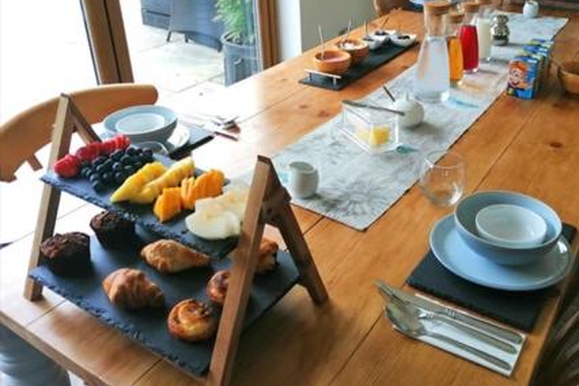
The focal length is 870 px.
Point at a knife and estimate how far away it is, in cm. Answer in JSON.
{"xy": [454, 314], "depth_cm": 147.6}
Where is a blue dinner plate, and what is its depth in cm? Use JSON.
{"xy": [494, 271], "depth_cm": 155.1}
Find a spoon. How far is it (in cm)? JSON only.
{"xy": [423, 332], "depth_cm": 144.6}
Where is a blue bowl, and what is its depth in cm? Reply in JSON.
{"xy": [504, 248], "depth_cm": 151.1}
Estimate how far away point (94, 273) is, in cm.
152.2
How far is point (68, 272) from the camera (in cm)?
151.6
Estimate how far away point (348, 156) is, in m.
1.995
